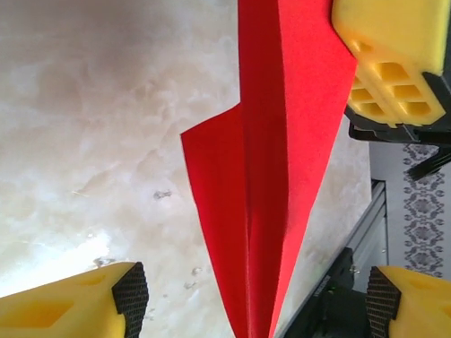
**How far are you from the red paper at x=256, y=159? Measure from the fingertips.**
roughly 34 mm

